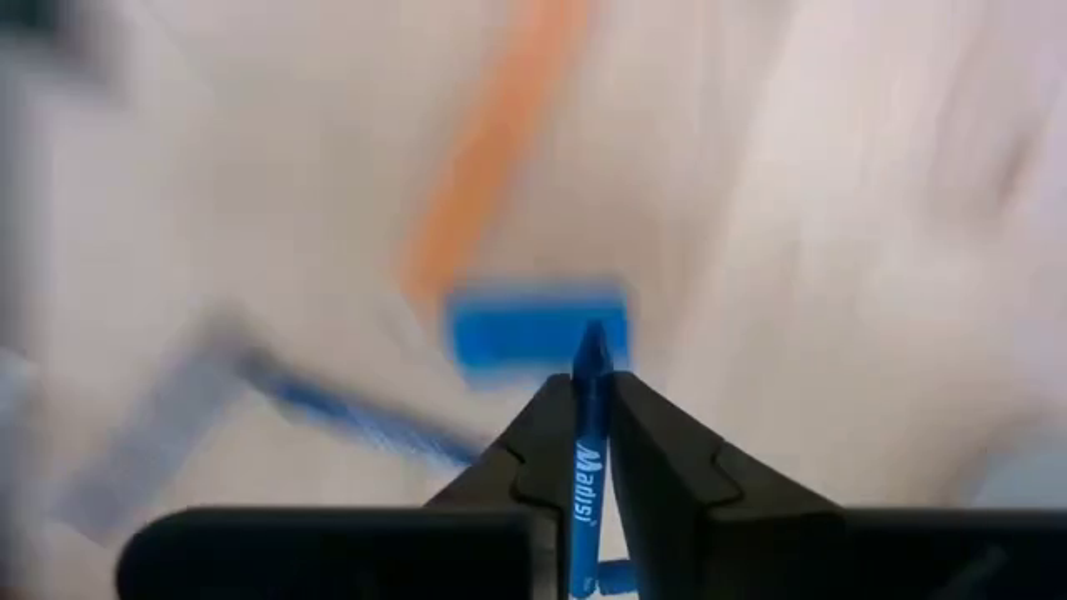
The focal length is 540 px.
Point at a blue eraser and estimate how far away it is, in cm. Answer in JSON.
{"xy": [517, 325], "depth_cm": 15.8}
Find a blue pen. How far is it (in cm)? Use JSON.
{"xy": [591, 374], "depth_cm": 10.5}
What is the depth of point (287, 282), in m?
0.154
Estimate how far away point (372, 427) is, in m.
0.166
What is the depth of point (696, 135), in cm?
14.5
